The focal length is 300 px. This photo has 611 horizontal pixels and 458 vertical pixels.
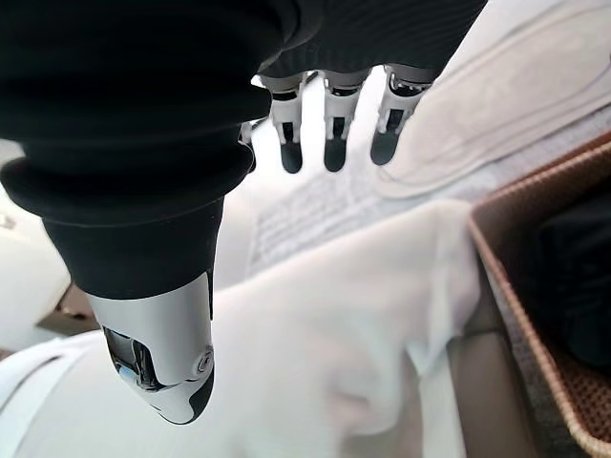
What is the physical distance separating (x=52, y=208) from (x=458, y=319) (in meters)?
0.356

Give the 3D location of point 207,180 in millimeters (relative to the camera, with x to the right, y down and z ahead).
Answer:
(-19, -14, 67)

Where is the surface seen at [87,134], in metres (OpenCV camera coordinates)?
(-0.034, -0.018, 0.050)

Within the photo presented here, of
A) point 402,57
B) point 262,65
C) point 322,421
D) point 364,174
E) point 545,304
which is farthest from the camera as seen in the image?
point 364,174

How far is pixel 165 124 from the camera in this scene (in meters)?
0.054

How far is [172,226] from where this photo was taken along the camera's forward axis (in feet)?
0.236

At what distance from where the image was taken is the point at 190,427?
8.77 inches

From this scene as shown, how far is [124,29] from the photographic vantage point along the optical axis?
45 millimetres

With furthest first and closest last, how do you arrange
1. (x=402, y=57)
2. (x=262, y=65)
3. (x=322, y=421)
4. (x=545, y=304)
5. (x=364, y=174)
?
1. (x=364, y=174)
2. (x=545, y=304)
3. (x=322, y=421)
4. (x=402, y=57)
5. (x=262, y=65)

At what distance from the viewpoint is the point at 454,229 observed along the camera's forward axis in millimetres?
380

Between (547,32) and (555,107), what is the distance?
0.262 m

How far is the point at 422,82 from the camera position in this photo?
0.400ft

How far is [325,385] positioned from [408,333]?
4.03 inches

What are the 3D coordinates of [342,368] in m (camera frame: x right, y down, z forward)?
(0.042, 0.103, 0.248)

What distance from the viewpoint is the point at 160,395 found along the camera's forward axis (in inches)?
3.75

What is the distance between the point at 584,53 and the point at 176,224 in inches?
39.11

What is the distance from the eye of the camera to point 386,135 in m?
0.158

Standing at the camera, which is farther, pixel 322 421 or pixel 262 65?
pixel 322 421

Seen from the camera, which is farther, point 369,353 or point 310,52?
point 369,353

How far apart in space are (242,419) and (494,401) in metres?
0.232

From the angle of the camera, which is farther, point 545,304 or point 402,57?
point 545,304

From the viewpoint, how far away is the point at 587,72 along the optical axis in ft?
2.084

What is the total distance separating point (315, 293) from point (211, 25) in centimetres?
25.4
